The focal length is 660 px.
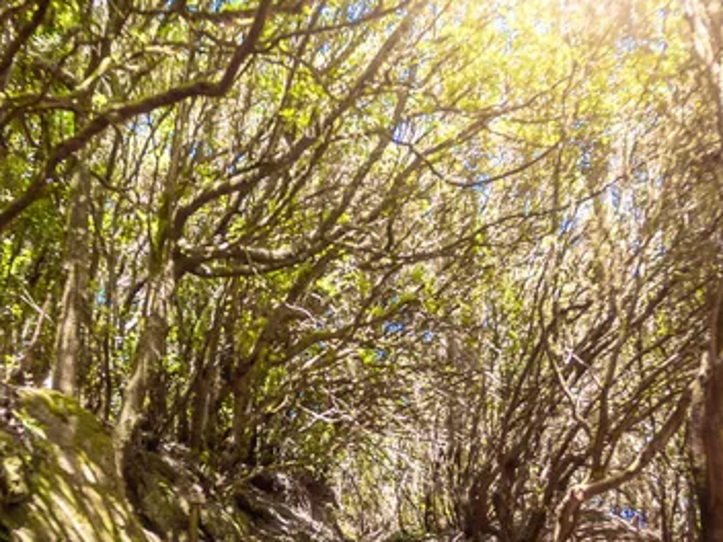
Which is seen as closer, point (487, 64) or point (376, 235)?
point (487, 64)

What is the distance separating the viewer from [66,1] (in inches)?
316

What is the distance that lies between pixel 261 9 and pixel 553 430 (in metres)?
11.5

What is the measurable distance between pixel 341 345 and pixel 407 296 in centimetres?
175

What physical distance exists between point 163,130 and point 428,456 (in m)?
13.0

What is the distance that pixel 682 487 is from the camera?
60.1 ft

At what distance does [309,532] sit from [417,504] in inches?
643

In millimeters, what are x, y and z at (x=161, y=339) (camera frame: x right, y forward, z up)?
(-3032, 9724, -1047)

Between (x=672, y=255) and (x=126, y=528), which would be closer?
(x=126, y=528)

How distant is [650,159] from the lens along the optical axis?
31.4ft

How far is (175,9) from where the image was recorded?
652 cm

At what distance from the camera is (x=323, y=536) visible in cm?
1793

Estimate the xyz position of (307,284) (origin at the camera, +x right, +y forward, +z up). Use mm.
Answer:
(-920, 10955, -244)

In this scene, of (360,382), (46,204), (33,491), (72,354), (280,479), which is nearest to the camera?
(33,491)

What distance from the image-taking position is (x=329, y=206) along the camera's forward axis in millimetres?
11871

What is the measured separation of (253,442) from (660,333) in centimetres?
931

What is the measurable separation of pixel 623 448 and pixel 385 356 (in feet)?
27.9

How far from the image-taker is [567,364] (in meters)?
10.5

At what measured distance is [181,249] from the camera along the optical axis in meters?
9.40

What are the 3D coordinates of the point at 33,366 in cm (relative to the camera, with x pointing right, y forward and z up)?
(-690, 1332, -201)

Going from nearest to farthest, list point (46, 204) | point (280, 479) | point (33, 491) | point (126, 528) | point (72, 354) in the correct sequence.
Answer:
1. point (33, 491)
2. point (126, 528)
3. point (72, 354)
4. point (46, 204)
5. point (280, 479)

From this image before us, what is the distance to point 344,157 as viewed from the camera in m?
12.5

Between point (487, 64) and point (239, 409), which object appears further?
point (239, 409)
